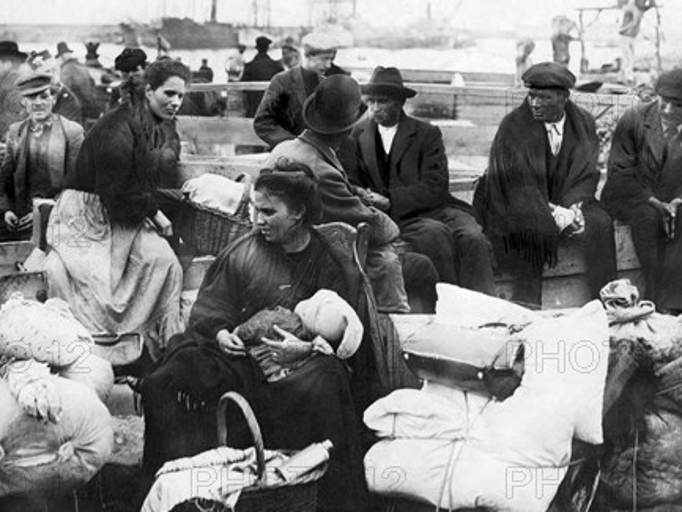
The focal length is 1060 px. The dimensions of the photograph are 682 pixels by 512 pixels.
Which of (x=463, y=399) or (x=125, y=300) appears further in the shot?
(x=125, y=300)

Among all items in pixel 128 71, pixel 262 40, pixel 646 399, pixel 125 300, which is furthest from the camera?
pixel 262 40

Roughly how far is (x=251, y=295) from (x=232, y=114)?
456 cm

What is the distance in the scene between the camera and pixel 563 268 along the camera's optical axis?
5562 mm

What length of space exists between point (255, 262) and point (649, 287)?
2.46m

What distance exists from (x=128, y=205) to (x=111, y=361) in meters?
0.74

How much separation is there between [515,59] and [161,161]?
2933mm

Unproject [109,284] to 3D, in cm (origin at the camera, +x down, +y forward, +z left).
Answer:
(13, 496, 108)

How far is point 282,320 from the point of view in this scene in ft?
13.4

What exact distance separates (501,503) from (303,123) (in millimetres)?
2931

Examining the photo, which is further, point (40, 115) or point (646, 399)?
point (40, 115)

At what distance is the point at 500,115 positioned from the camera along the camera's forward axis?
311 inches

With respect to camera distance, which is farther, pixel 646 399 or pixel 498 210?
pixel 498 210

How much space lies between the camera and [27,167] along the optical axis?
5661 mm

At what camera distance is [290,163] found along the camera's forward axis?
4.22 m

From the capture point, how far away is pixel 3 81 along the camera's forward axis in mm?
6616

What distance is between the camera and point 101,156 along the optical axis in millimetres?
4963

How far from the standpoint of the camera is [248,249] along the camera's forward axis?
422cm

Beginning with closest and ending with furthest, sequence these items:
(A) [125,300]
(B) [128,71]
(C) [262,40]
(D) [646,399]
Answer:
(D) [646,399], (A) [125,300], (B) [128,71], (C) [262,40]

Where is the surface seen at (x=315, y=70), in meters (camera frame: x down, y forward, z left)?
(-1.03, 5.92, 0.14)

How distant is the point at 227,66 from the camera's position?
36.1 ft

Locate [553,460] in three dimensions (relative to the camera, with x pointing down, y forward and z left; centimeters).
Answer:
(72, 372, -75)

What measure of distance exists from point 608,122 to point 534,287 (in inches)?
105
